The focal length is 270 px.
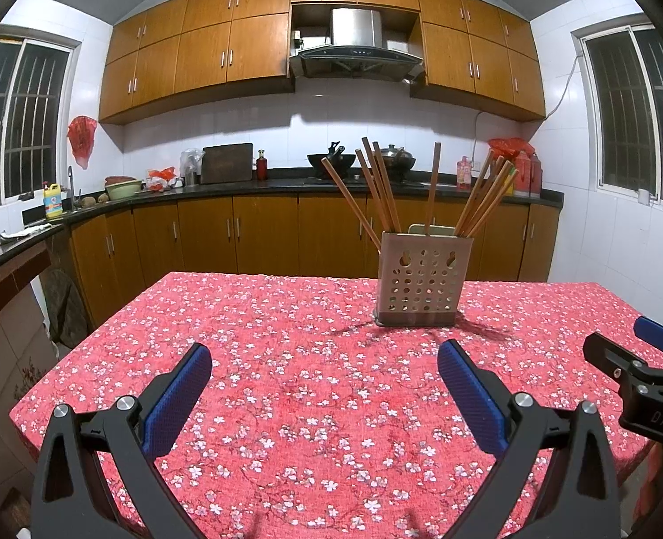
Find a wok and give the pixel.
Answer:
(333, 157)

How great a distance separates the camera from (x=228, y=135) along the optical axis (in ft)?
5.985

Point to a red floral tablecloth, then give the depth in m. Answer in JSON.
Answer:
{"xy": [308, 376], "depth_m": 0.296}

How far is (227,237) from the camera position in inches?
59.61

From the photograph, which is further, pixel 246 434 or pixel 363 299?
pixel 363 299

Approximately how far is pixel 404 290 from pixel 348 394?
6.94 inches

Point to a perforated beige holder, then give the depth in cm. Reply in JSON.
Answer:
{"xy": [424, 279], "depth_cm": 37.1}

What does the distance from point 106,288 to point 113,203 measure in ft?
1.806

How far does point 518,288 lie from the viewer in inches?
20.75

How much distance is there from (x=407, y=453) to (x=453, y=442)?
47mm

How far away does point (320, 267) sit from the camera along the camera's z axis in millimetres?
1598

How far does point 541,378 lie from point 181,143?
2.464 m

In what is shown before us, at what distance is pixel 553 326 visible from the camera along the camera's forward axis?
36.6cm

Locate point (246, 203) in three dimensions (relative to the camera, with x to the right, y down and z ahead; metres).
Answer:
(-0.474, -0.368, 1.451)

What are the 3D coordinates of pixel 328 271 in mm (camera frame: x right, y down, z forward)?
(-19, 12, 1610)

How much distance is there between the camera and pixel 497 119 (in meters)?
1.788

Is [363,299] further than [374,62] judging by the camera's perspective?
No

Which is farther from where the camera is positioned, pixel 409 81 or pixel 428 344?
pixel 409 81

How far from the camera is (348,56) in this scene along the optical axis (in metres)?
1.292

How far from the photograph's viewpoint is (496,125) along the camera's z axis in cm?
180.6
